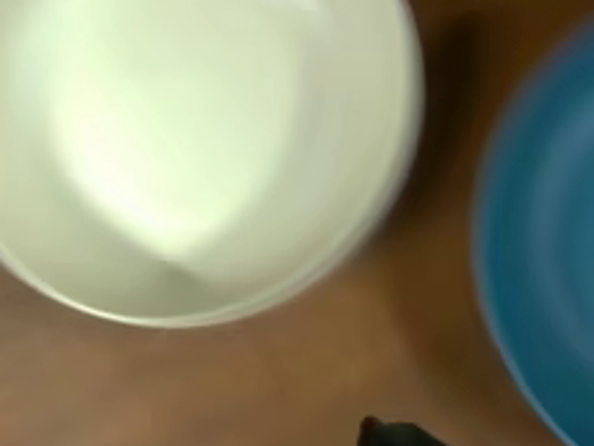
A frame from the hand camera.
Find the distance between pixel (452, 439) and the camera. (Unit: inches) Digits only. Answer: 15.3
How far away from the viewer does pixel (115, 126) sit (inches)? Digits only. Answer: 15.5
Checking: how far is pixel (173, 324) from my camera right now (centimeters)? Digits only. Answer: 37.7
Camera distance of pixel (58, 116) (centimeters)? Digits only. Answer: 39.0
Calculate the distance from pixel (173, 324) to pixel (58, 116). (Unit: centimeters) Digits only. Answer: 11.2
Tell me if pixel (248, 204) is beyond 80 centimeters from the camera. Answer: Nope
